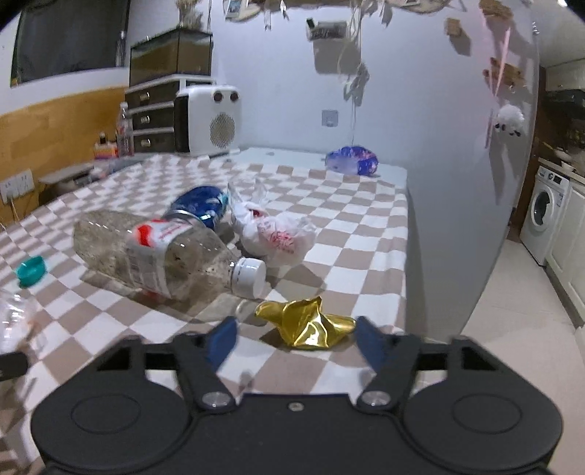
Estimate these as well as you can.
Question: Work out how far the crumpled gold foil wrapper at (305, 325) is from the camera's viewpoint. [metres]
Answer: 0.195

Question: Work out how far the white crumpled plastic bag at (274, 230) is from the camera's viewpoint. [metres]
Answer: 0.232

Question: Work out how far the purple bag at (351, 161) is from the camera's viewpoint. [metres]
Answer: 0.585

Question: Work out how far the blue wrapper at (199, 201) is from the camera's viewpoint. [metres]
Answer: 0.302

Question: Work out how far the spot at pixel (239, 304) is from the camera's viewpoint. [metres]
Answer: 0.229

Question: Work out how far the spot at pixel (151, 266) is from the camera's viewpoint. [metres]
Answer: 0.201

